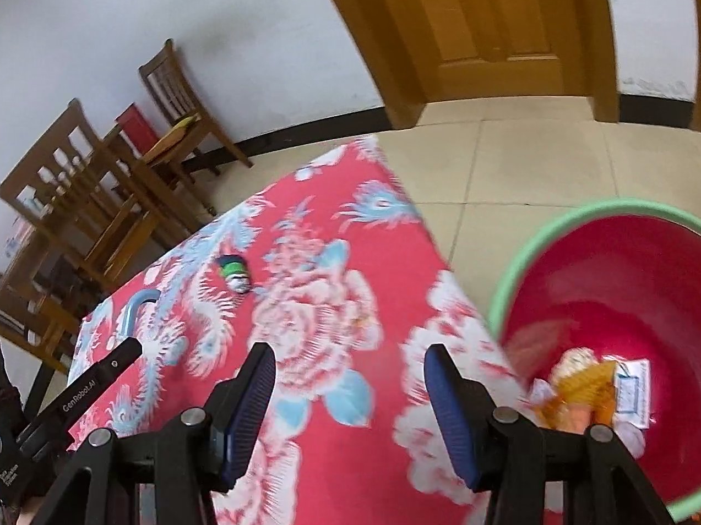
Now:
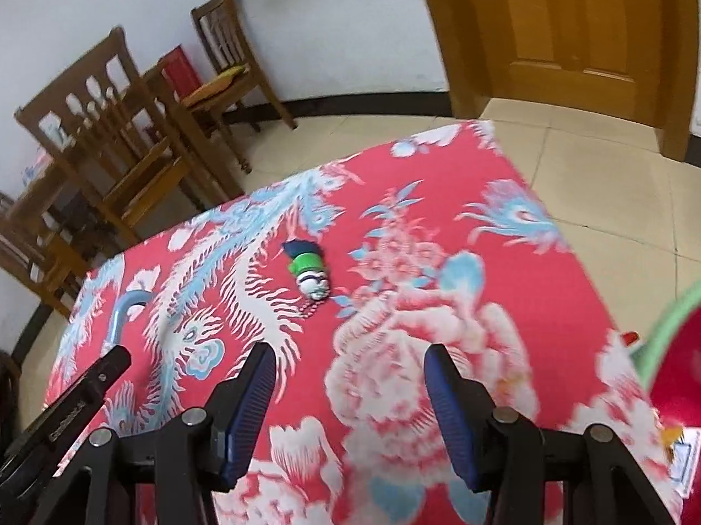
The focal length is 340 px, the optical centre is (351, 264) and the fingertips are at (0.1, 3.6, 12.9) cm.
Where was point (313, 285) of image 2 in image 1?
[237, 283]
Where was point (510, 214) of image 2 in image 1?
[371, 205]
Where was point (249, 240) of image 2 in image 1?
[200, 264]
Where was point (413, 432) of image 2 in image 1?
[300, 364]
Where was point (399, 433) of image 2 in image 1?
[292, 367]
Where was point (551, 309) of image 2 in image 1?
[395, 265]
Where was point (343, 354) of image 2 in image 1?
[258, 324]
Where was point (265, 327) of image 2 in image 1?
[211, 320]
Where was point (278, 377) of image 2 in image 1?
[220, 349]
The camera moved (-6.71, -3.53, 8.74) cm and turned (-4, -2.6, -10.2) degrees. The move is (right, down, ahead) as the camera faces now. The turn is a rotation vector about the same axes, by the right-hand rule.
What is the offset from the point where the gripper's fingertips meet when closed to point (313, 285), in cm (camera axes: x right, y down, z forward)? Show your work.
Same point in image 1: (237, 283)
Lens distortion: too large to triangulate
Depth by eye ≈ 21.8 cm
Right of the camera = (x − centre x) × depth ÷ focal length = (313 − 351) × 21.8 ÷ 340 = -2.4 cm
Down from the camera = (y − centre y) × depth ÷ focal length = (285 − 264) × 21.8 ÷ 340 = 1.3 cm
From the fingertips = (right, down, depth) − fingertips = (-2.4, 1.3, 21.8) − (0.1, 3.6, 12.9) = (-2.5, -2.3, 8.9) cm
Between the fingers? no
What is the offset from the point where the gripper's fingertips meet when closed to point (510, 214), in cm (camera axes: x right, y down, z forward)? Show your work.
Same point in image 1: (371, 205)
Lens distortion: too large to triangulate
Depth by eye ≈ 21.7 cm
Right of the camera ≈ 11.1 cm
Down from the camera ≈ -3.5 cm
From the fingertips = (right, down, depth) − fingertips = (11.1, -3.5, 21.7) − (0.1, 3.6, 12.9) = (11.0, -7.1, 8.8) cm
Between the fingers? no
